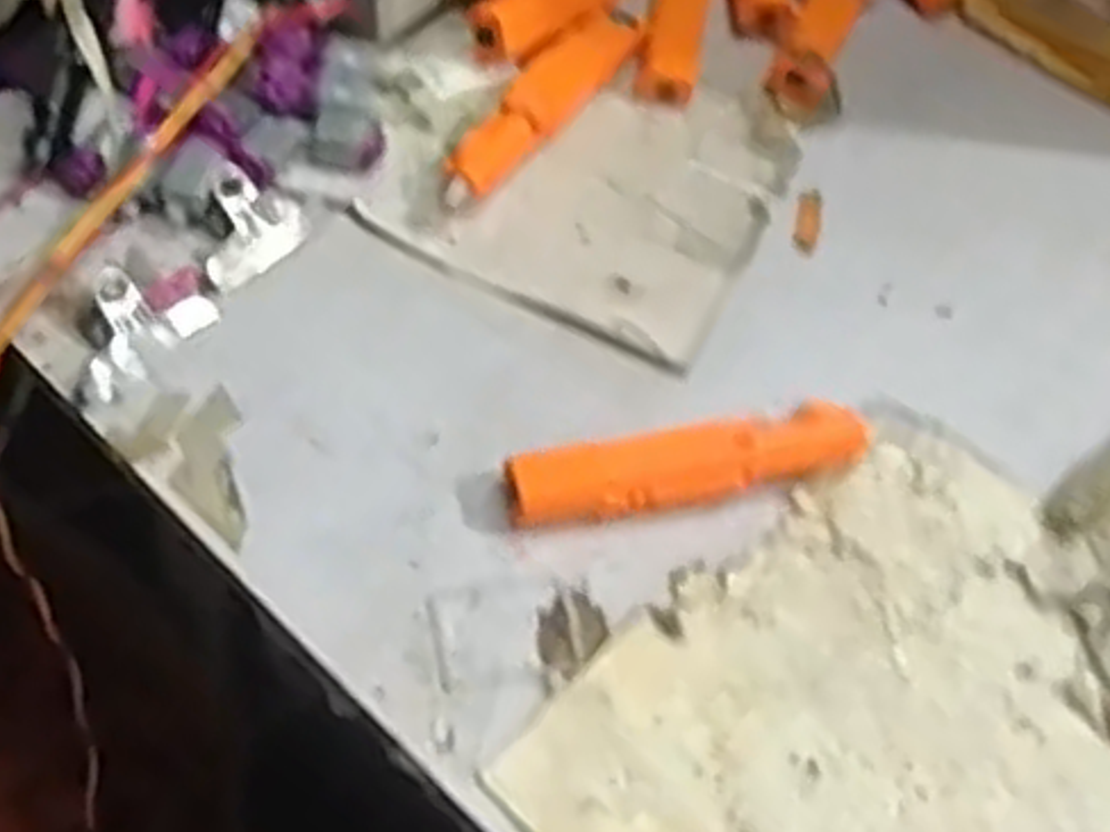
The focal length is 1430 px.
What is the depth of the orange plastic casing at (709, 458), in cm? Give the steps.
Edges: (508, 497), (869, 434)
True size ≈ 12.3 cm
Apparent size = √((869 - 508)² + (497 - 434)²) = 366 px
Depth = focal length × true size / apparent size = 1430 × 12.3 / 366 = 48.1 cm
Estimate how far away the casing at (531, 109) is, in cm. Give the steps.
Edges: (450, 202), (633, 20)
True size ≈ 10.2 cm
Apparent size = √((633 - 450)² + (202 - 20)²) = 258 px
Depth = focal length × true size / apparent size = 1430 × 10.2 / 258 = 56.5 cm
